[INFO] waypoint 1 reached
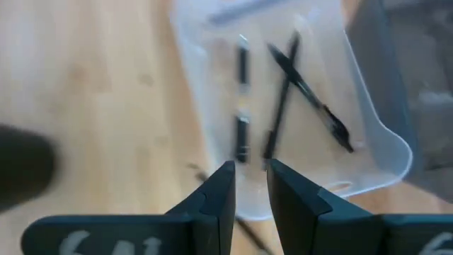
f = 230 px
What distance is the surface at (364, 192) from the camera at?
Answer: 24.1 cm
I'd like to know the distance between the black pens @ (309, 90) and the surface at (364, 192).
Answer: 12.3 cm
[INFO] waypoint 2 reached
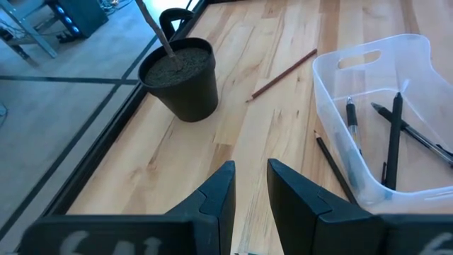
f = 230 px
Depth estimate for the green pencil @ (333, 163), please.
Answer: 29.1 cm
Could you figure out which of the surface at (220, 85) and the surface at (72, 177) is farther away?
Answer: the surface at (220, 85)
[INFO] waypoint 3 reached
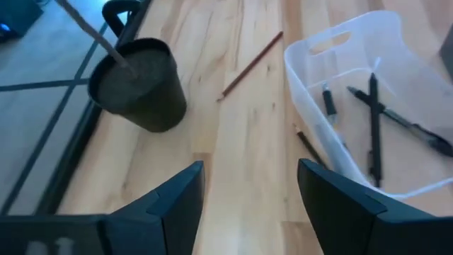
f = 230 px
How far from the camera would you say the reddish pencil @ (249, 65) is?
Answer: 39.1 cm
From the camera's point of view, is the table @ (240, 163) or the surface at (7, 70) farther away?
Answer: the surface at (7, 70)
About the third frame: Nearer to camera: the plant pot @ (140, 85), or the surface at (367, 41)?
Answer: the plant pot @ (140, 85)
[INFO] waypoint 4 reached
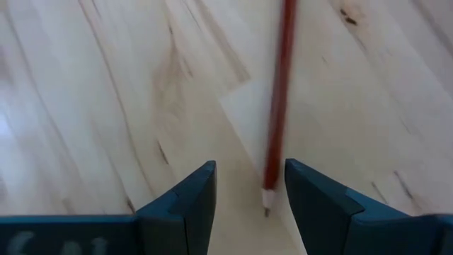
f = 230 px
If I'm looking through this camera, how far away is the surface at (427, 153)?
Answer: 9.8 cm
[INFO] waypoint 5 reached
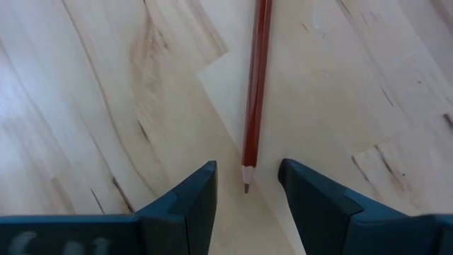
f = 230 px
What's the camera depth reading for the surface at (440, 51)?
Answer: 8.9 cm
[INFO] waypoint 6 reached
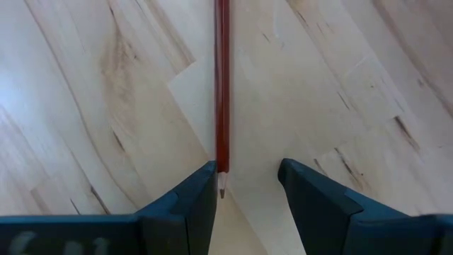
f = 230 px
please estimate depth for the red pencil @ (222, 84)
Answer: 11.0 cm
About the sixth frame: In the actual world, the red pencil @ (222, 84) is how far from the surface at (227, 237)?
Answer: 8.0 cm
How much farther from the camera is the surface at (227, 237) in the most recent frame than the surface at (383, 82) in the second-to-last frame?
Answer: 2.7 cm
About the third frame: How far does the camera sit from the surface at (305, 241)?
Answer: 24.3 cm
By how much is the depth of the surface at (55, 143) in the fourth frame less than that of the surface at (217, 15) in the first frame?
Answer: 11.4 cm
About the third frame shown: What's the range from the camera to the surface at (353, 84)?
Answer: 32.8 cm
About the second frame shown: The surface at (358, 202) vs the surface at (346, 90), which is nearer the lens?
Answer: the surface at (358, 202)
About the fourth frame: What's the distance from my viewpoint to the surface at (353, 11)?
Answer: 10.7 cm
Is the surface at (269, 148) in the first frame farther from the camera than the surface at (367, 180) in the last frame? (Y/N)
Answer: Y
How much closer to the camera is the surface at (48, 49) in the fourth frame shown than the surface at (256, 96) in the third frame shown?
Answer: 19.6 cm
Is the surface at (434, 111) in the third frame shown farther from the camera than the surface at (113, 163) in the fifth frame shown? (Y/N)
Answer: Y
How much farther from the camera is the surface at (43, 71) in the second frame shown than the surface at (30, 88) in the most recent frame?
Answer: 247.6 cm
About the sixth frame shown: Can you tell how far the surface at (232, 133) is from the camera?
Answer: 11.4 cm
